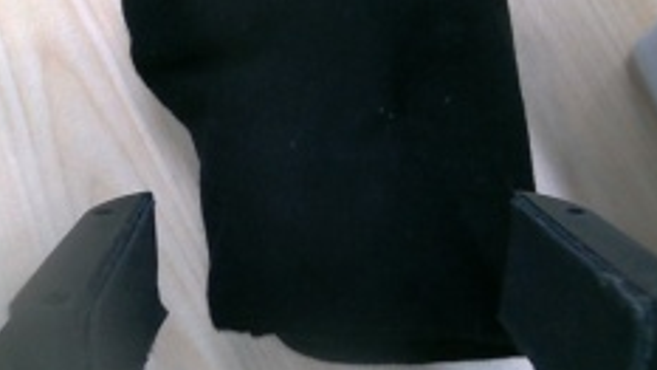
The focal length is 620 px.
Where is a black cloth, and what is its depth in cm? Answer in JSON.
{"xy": [322, 40], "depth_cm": 15.6}
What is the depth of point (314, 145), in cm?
15.0
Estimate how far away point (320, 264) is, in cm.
14.7
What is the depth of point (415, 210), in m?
0.147
